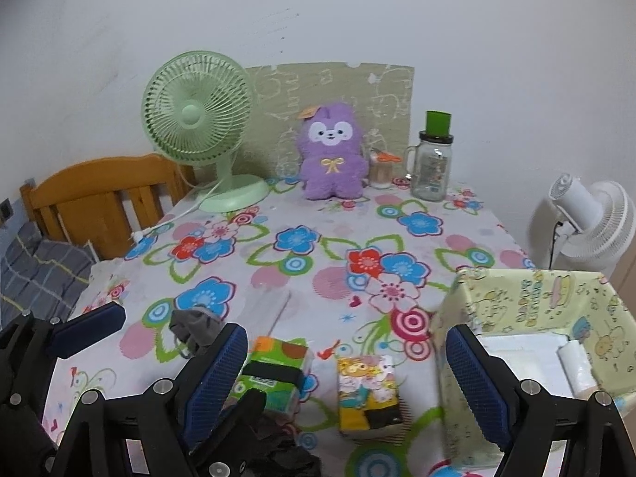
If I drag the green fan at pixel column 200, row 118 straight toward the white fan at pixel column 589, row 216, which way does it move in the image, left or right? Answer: right
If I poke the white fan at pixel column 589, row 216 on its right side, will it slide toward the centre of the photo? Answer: yes
